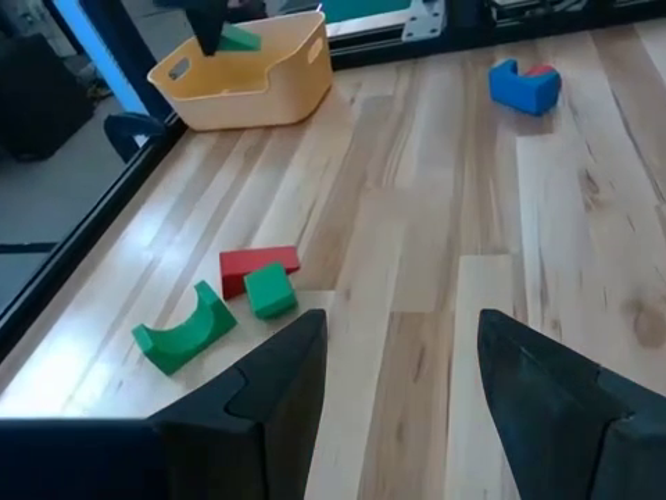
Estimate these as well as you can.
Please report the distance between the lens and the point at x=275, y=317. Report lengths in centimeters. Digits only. 32.6
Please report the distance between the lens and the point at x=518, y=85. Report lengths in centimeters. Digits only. 40.7
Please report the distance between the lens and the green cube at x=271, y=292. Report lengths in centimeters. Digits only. 31.8
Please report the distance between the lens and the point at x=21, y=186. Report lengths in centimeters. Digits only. 281.2
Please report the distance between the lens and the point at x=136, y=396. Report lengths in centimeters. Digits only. 31.7
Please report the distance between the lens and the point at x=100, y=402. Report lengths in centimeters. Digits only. 32.3
